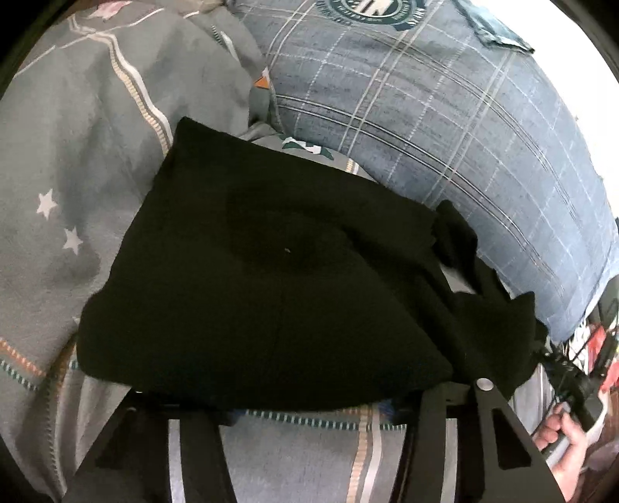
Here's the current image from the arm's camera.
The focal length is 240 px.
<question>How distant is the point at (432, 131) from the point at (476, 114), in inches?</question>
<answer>about 3.7 in</answer>
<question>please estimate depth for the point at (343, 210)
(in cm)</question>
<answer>about 19.1 cm</answer>
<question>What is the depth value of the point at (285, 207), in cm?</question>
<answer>about 17.2 cm</answer>
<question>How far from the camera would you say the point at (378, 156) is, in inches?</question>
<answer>about 12.5 in</answer>
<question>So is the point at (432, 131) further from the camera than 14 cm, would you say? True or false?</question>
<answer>true</answer>
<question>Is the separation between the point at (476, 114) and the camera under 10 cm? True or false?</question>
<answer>false</answer>
